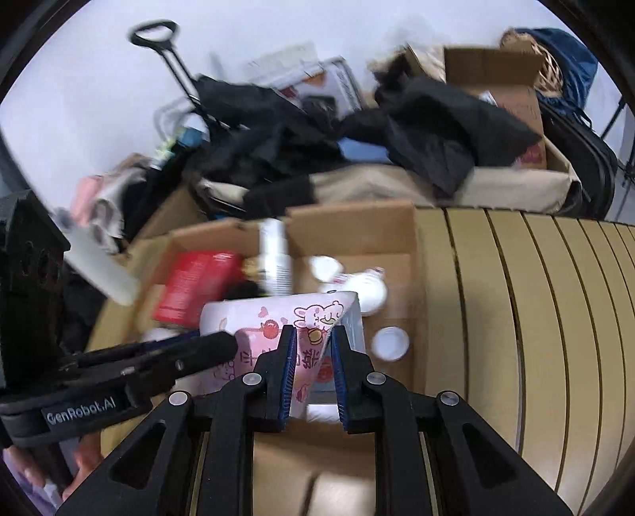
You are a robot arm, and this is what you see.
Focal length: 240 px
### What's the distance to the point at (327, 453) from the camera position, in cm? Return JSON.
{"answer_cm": 14.6}

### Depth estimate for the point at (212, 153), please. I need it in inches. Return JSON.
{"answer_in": 18.1}

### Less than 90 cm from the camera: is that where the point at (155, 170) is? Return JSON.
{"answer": true}

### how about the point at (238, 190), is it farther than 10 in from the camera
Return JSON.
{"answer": true}

